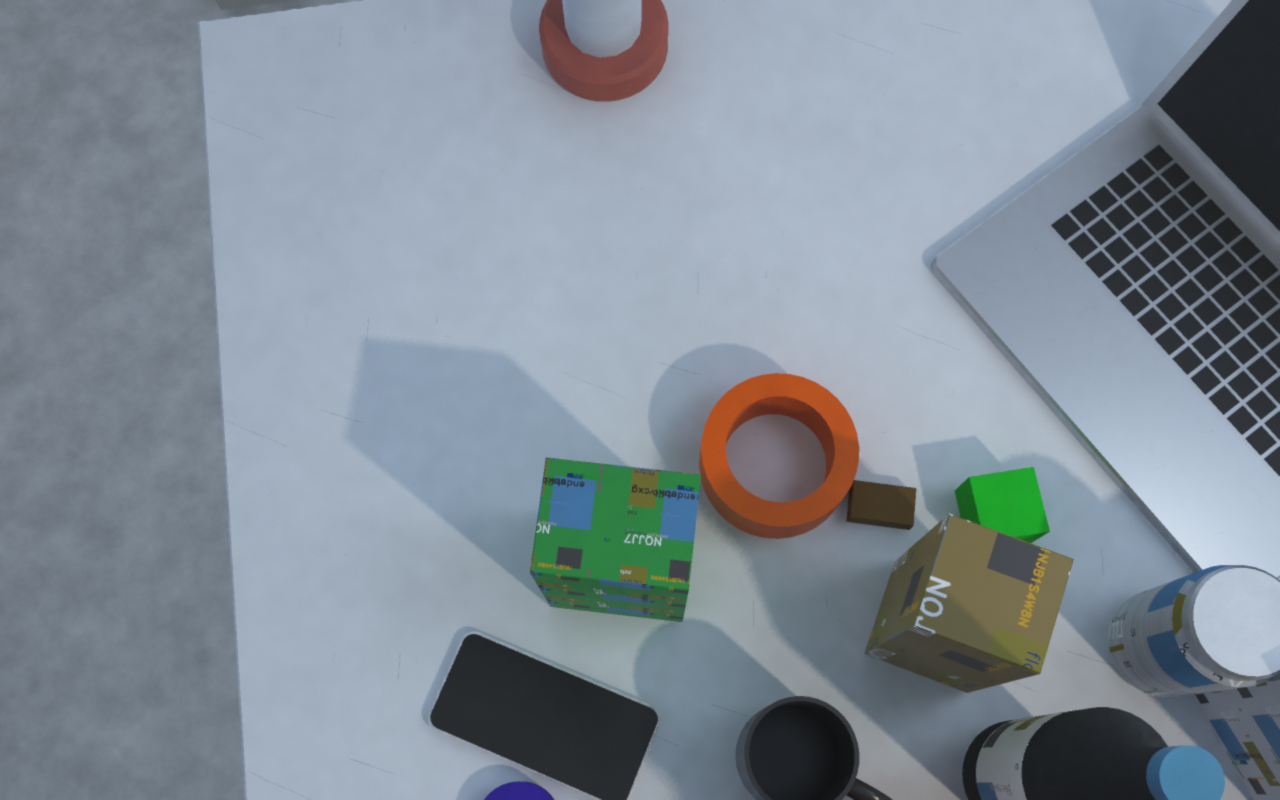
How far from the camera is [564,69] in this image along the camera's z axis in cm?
101.2

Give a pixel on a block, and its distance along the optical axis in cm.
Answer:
(1005,503), 90.2 cm

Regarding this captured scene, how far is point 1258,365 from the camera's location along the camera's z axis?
96.3cm

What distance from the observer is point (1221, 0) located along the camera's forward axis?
1061mm

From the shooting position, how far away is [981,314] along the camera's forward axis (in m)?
0.976

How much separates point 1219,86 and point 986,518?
36.8 centimetres

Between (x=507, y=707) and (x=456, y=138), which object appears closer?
(x=507, y=707)

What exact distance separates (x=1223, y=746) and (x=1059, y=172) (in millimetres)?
433

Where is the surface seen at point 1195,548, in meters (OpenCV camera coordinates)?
(0.392, 0.105, 0.927)

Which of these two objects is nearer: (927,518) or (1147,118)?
(927,518)

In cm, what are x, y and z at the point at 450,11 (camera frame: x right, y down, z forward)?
(-15.4, -31.5, 106.5)

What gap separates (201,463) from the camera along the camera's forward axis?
6.268 ft

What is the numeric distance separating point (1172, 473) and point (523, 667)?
19.01 inches

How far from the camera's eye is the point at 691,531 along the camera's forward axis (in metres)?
0.777

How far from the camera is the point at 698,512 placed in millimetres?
950

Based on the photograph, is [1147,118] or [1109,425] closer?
[1109,425]

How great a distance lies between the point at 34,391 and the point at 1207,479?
1.645 meters

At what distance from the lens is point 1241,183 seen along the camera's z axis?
989 mm
